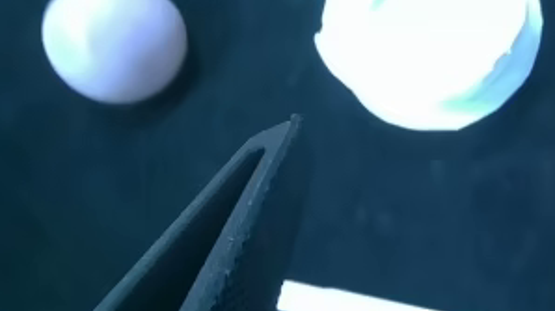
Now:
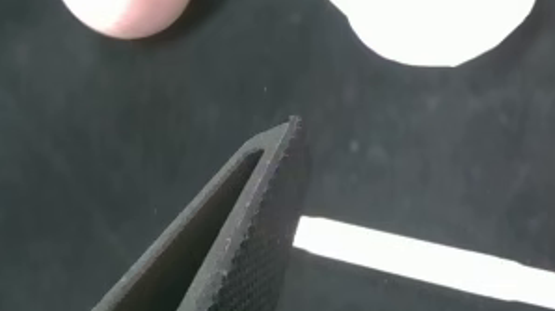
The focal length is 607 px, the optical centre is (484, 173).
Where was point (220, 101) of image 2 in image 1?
[219, 166]
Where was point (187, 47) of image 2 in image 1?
[181, 109]
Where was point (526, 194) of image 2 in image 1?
[533, 260]
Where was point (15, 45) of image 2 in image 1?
[0, 107]
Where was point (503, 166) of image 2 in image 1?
[510, 232]
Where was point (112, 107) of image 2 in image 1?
[107, 171]
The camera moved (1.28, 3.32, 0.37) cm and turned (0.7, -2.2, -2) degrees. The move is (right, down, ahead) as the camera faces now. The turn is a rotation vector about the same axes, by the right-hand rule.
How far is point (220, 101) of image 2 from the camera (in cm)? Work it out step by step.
Match in image 1: (219, 166)
Lens distortion: small
Corrected for the turn = (219, 166) rotated by (-0.7, 2.2, 2) degrees = (247, 165)
Parallax in y = 165 - 101 = 64 px
Pixels from centre = 165 - 173 = -8 px
Depth = (focal length · move down - pixels from centre · move ahead) / parallax = (607 · 3.32 - (-8) · 0.37) / 64 = (2015.24 - (-2.96)) / 64 = 2018.2 / 64 = 31.5 cm
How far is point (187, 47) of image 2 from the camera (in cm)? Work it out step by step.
Match in image 1: (181, 109)
Lens distortion: small
Corrected for the turn = (181, 109) rotated by (-0.7, 2.2, 2) degrees = (212, 108)
Parallax in y = 108 - 47 = 61 px
Pixels from centre = 108 - 173 = -65 px
Depth = (focal length · move down - pixels from centre · move ahead) / parallax = (607 · 3.32 - (-65) · 0.37) / 61 = (2015.24 - (-24.05)) / 61 = 2039.29 / 61 = 33.4 cm
